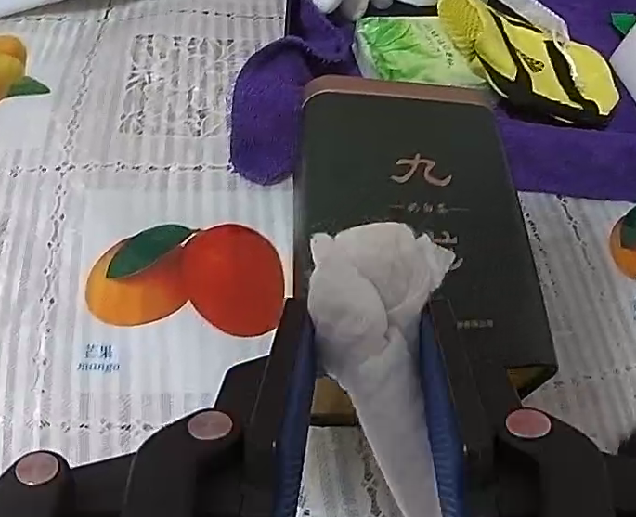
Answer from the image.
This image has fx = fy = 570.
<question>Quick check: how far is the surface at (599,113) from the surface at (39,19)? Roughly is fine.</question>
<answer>around 34 centimeters</answer>
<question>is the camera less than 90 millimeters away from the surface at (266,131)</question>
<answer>no</answer>
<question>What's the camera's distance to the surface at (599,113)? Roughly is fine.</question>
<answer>around 27 centimeters</answer>
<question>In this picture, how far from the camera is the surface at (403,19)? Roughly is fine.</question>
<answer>around 29 centimeters</answer>
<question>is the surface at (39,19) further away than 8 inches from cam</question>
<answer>yes</answer>
